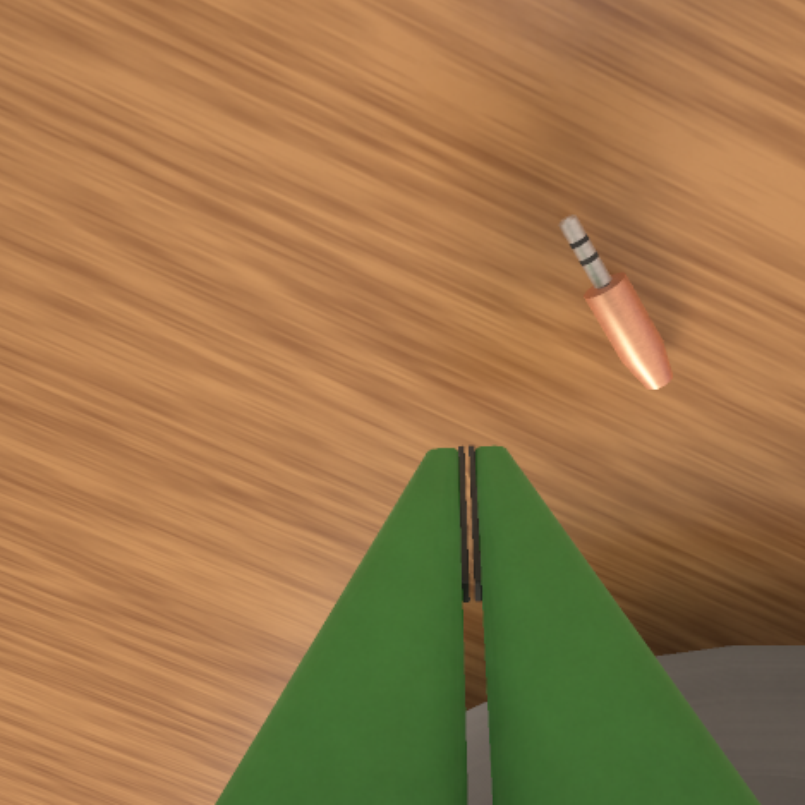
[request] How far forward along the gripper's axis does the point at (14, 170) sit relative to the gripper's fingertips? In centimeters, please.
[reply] It's 3.7 centimeters.
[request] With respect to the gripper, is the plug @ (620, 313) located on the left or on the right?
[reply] Confirmed: right.
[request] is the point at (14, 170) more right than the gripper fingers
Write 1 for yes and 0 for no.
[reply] 0
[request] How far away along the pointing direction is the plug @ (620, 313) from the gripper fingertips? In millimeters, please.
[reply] Close to 10 millimeters.
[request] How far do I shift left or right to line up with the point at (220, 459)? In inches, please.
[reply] Should be 2.1 inches left.
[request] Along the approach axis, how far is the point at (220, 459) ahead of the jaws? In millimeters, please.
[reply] That'd be 19 millimeters.
